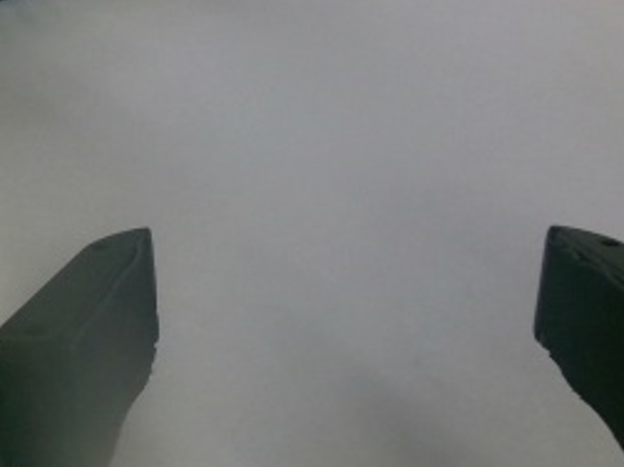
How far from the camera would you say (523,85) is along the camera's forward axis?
237 millimetres

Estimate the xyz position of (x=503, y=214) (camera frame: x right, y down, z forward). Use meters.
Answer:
(0.067, -0.007, 0.191)

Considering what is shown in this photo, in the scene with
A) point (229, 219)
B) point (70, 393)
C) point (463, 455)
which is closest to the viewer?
point (70, 393)

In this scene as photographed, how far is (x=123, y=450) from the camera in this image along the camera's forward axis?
0.478 ft

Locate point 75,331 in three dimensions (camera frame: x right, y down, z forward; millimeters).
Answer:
(-29, 12, 66)

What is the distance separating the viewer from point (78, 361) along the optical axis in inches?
2.58

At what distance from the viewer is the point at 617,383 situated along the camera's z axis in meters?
0.08

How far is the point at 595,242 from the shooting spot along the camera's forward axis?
0.09 m

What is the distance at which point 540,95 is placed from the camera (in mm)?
231

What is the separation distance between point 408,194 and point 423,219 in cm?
1.3

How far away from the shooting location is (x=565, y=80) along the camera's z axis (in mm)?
237

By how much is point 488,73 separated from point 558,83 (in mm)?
30

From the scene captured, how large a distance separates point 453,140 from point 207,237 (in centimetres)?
10.4

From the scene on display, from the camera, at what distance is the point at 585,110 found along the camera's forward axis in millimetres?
225

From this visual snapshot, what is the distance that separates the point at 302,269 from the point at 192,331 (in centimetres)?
4.1

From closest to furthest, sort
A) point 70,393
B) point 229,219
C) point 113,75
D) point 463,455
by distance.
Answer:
point 70,393
point 463,455
point 229,219
point 113,75

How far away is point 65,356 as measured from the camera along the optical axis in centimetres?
6.4

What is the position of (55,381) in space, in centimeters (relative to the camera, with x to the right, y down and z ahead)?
(-3.1, 1.8, 6.4)

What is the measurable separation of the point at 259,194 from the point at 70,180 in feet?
0.26

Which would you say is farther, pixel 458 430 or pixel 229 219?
pixel 229 219

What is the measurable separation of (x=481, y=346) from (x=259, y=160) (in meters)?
0.11

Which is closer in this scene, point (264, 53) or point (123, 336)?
point (123, 336)
